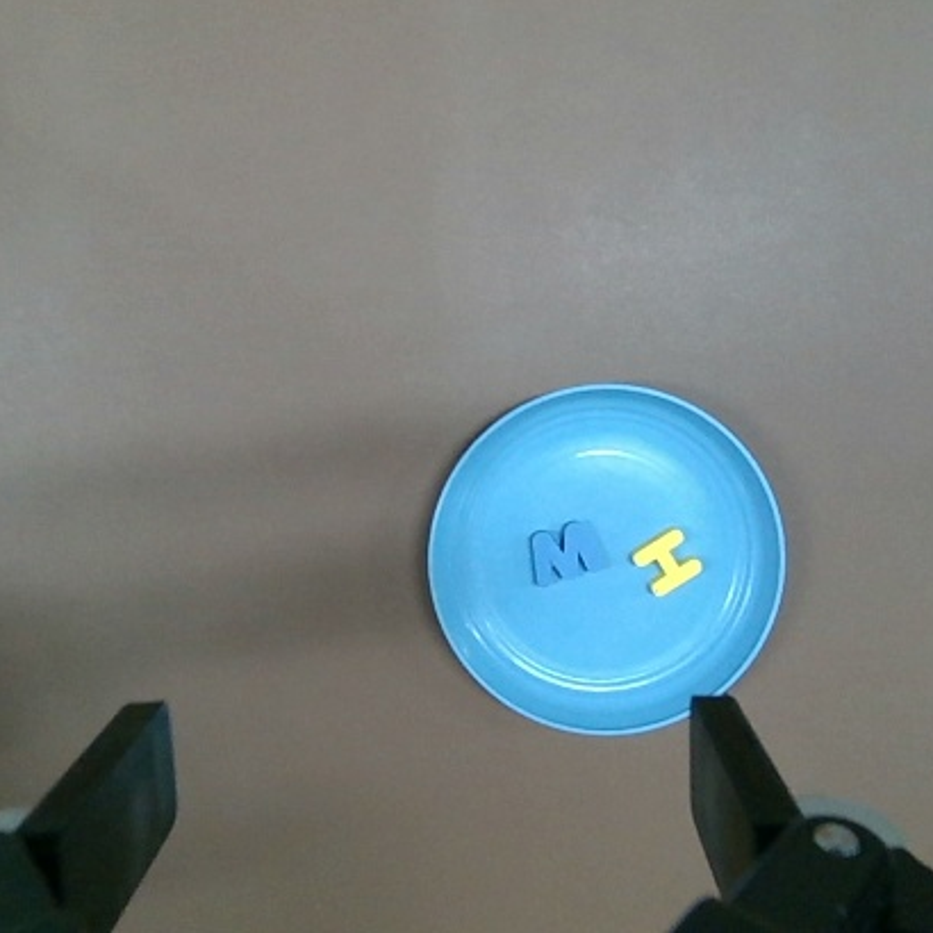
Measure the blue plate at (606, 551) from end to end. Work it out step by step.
True span ≈ 19.6 cm
Edge pixels: (428, 559), (783, 559)
Apparent span = 783 − 428 = 355 px
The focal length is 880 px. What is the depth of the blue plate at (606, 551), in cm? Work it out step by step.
Depth = focal length × true span / apparent span = 880 × 19.6 / 355 = 48.6 cm
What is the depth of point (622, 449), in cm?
50.1
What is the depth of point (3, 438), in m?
0.514
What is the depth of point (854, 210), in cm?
49.6
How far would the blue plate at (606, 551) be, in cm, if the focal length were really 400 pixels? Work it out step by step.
Depth = focal length × true span / apparent span = 400 × 19.6 / 355 = 22.1 cm
